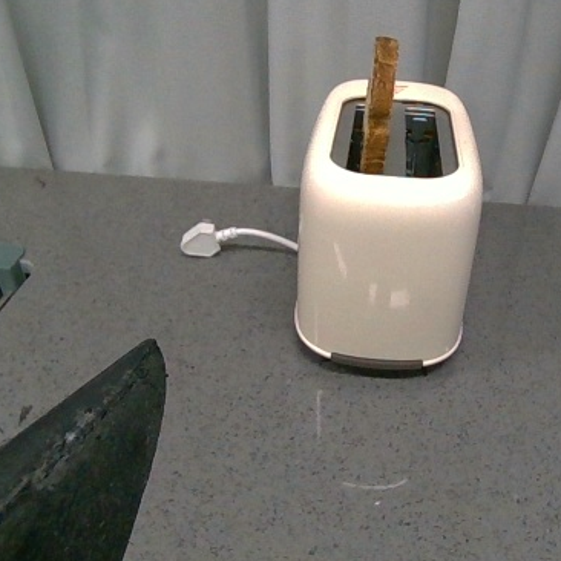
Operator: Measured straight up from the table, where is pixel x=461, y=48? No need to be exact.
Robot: Its height is 0.18m.
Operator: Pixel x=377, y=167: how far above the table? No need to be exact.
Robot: Its height is 0.17m.
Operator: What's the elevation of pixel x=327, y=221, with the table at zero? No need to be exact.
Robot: Its height is 0.14m.
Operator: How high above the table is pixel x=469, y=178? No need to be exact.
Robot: Its height is 0.16m.
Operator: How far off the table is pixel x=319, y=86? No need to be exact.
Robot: Its height is 0.13m.
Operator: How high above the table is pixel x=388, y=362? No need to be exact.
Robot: It's 0.02m up.
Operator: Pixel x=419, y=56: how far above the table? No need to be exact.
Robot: Its height is 0.17m.
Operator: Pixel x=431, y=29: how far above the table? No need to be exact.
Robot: Its height is 0.19m.
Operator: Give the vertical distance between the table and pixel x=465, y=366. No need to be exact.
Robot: Its height is 0.00m.
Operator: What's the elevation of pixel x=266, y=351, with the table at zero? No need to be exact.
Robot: Its height is 0.00m.
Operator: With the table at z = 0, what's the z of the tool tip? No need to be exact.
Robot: I'd estimate 0.28m.
